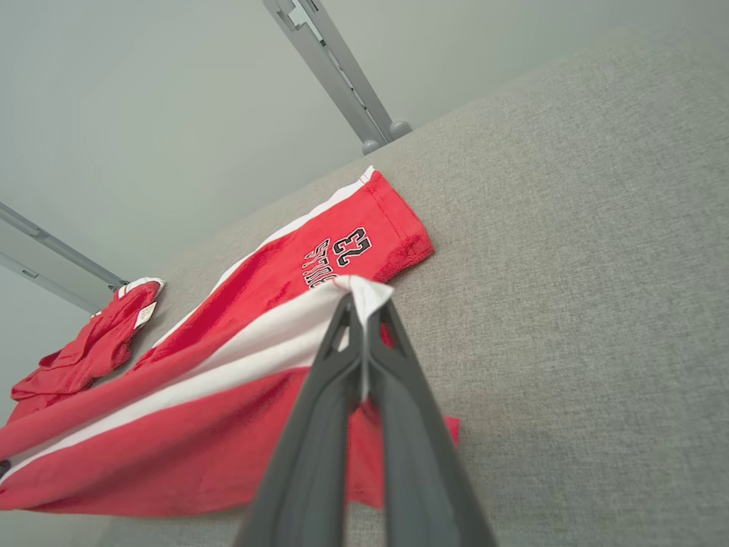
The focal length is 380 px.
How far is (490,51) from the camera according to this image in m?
0.61

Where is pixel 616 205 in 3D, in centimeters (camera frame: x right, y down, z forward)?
(13.8, -3.7, 20.7)

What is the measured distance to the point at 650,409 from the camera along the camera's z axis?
0.15 metres

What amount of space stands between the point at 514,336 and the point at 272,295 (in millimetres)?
200

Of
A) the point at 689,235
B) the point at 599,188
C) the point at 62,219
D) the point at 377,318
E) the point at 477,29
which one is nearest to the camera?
the point at 377,318

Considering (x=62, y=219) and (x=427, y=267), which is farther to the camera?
(x=62, y=219)

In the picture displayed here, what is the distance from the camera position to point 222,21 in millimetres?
600

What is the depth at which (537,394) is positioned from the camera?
174mm

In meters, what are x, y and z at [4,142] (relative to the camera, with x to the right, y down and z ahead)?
(-0.846, -0.309, 0.823)

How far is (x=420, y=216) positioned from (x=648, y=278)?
15.2 cm

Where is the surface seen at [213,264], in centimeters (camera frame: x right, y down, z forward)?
(-19.0, -1.2, 46.6)

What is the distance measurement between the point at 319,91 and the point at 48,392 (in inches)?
24.69

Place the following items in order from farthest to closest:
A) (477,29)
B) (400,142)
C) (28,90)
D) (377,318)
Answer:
(28,90), (477,29), (400,142), (377,318)

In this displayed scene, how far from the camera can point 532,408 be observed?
0.17 metres

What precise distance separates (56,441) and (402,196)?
0.29m

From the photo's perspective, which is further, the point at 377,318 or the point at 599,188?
the point at 599,188

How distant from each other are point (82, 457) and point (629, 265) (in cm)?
29.9

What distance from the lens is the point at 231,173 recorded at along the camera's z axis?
2.752 ft

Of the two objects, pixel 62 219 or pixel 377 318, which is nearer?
pixel 377 318

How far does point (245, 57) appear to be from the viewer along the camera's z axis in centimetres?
64.2

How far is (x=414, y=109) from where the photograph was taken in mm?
701

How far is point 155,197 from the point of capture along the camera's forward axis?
923 mm

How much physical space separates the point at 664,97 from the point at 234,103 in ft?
2.24
